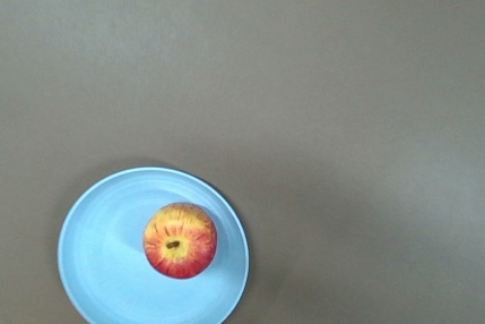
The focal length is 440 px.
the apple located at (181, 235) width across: 69 millimetres
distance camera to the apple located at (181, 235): 413 millimetres
